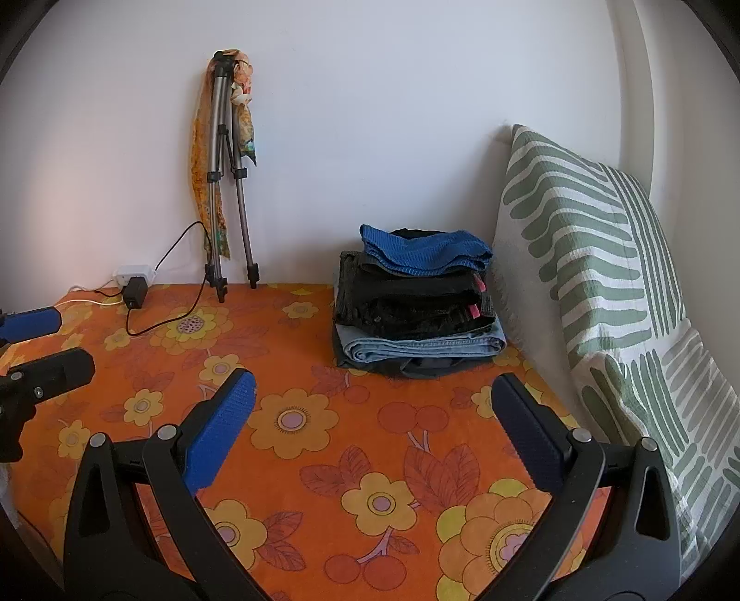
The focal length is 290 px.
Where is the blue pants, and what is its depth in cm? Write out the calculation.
Location: (426, 252)
Edges: (363, 249), (491, 257)
Apparent size = √((491 - 363)² + (257 - 249)²) = 128 px
True size ≈ 19.0 cm
Depth = focal length · true size / apparent size = 290 · 19.0 / 128 = 43.0 cm
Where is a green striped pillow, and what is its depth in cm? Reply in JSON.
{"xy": [597, 259], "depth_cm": 38.0}
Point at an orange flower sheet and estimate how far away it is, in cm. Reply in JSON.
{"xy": [324, 430], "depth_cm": 28.3}
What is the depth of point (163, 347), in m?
0.363
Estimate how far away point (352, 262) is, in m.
0.479
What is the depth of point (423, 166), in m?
0.546
